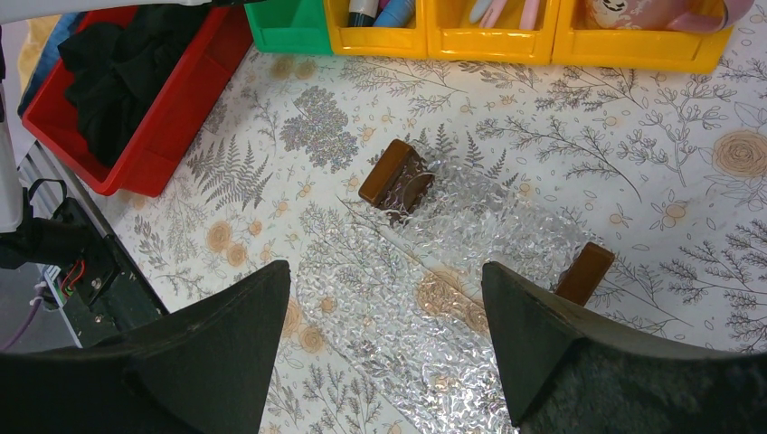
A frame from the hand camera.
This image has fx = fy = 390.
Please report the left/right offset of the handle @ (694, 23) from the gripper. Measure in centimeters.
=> Looks like 23.4 cm right.
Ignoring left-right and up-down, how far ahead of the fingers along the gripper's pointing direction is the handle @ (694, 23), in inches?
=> 8.8 in or so.
